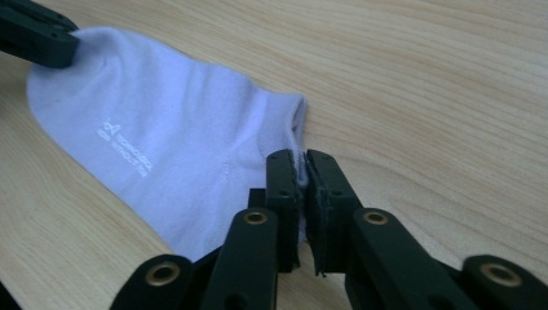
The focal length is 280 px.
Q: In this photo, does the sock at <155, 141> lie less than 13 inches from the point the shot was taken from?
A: yes
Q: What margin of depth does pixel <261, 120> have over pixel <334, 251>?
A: 1.7 inches
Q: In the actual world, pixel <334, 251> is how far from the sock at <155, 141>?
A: 3.7 inches
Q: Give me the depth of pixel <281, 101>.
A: 4.9 inches
